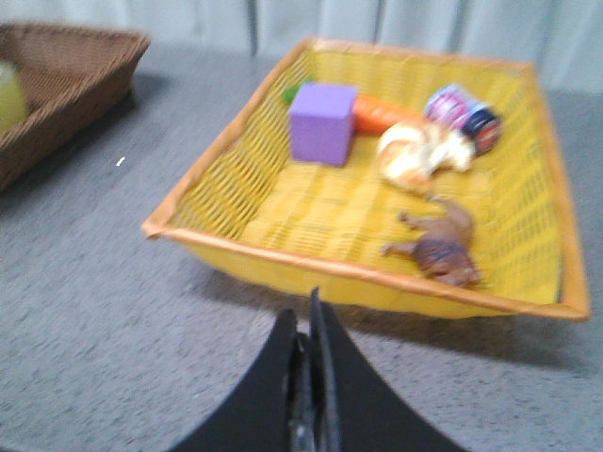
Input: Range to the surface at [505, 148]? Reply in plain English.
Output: The surface at [505, 148] sits 48.7 cm from the camera.
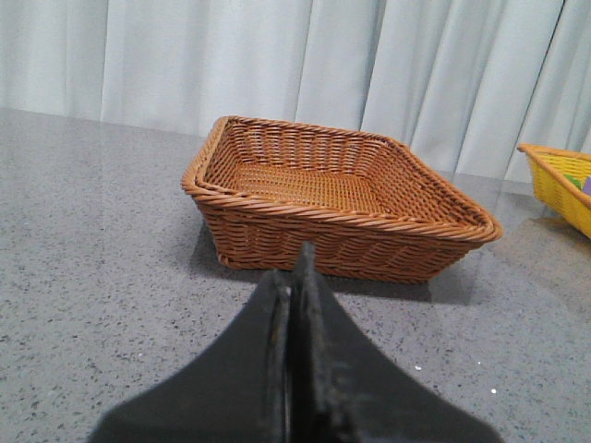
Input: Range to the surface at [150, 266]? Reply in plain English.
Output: The surface at [150, 266] sits 33.5 cm from the camera.
